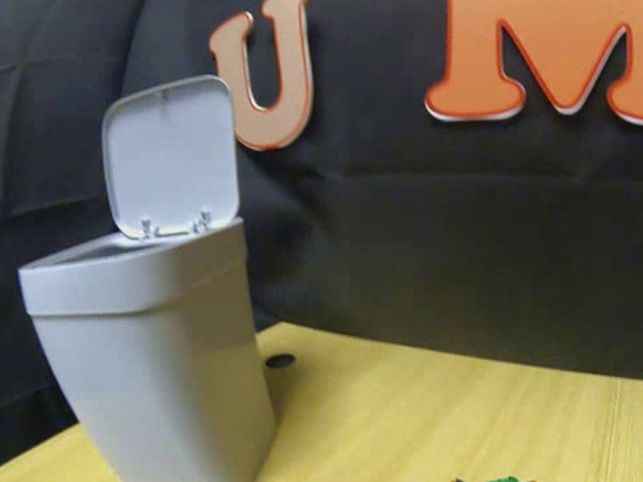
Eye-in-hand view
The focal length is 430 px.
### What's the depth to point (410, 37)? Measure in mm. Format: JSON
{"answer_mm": 457}

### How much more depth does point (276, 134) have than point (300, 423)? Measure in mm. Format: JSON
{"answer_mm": 174}

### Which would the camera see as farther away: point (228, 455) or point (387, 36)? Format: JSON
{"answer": "point (387, 36)"}

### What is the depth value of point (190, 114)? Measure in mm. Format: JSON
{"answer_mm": 444}

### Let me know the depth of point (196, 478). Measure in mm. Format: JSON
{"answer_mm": 326}

